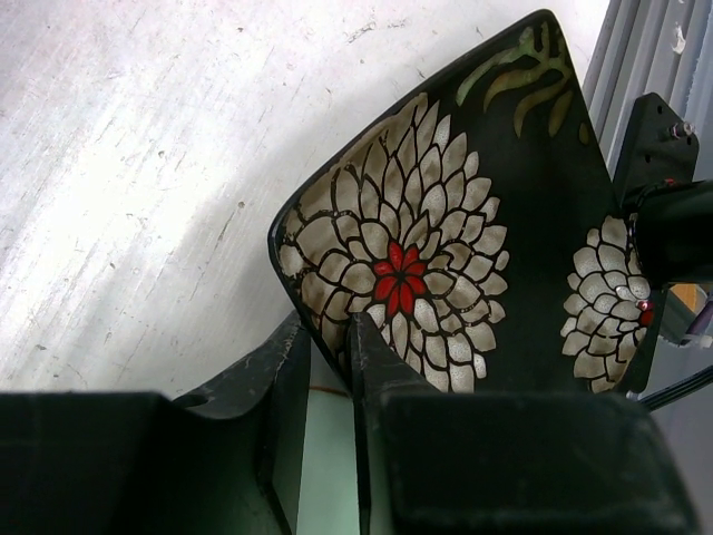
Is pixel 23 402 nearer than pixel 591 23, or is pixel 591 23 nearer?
pixel 23 402

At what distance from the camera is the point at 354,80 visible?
7.94 inches

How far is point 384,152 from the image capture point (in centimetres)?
16.2

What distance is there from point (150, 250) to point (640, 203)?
0.942ft

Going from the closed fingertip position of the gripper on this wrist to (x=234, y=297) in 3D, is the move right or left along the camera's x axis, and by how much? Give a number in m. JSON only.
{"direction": "left", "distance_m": 0.040}

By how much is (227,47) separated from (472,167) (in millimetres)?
113

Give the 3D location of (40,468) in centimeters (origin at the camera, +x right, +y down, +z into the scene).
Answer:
(-2.2, 1.4, 3.1)

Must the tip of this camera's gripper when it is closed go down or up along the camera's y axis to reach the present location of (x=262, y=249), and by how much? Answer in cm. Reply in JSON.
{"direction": "up", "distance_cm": 2.6}

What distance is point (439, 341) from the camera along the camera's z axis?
0.19 metres

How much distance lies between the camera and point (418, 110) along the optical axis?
0.17 m

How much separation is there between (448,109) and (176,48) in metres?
0.11

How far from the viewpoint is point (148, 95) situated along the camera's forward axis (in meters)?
0.16

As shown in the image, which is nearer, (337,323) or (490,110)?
(337,323)

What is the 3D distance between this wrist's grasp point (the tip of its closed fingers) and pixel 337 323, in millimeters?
2

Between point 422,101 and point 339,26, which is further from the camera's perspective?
point 339,26

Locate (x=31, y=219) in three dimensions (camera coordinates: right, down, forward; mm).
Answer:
(-106, -18, 144)

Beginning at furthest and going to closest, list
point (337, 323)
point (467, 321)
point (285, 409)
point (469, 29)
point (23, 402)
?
point (469, 29) → point (467, 321) → point (337, 323) → point (285, 409) → point (23, 402)

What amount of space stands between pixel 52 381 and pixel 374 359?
0.381 feet

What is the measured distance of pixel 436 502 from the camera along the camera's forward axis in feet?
0.10

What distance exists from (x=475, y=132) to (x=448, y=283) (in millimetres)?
66

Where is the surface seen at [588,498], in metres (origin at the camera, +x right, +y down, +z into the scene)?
(0.016, 0.015, 0.029)

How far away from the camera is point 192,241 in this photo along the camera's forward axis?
16.7 centimetres

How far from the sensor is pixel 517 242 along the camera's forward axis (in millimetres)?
210

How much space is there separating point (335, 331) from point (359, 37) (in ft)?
0.46

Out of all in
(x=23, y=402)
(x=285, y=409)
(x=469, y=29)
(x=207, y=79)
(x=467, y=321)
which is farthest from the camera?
(x=469, y=29)

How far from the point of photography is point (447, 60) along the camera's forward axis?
227 millimetres

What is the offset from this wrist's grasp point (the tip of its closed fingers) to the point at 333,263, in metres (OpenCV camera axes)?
(0.000, -0.020, 0.001)
